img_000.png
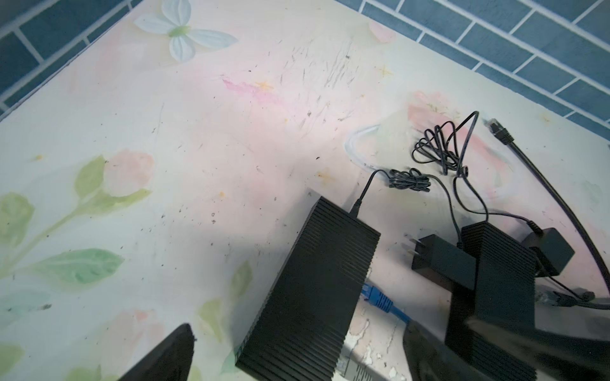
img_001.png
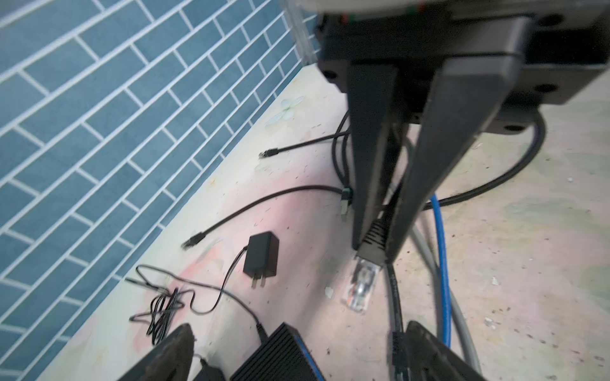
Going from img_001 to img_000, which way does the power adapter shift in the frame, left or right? right
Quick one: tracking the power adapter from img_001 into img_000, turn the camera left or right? right
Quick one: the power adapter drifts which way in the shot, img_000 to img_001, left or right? left
